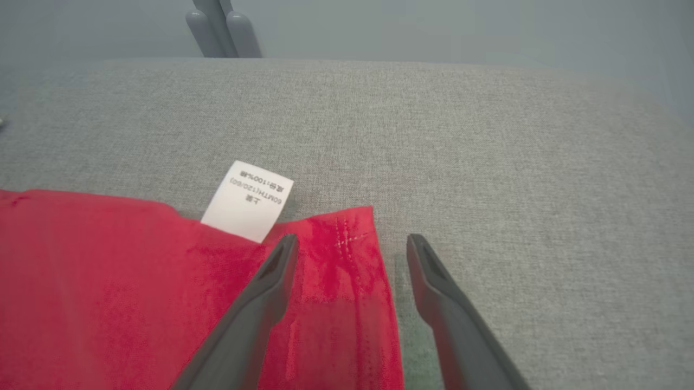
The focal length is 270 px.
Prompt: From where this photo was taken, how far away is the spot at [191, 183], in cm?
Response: Approximately 14.1cm.

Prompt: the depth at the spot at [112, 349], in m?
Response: Roughly 0.107m.

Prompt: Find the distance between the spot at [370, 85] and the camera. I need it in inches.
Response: It's 7.2in away.

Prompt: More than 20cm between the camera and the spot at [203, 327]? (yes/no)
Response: no

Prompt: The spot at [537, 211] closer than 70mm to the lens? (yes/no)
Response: no

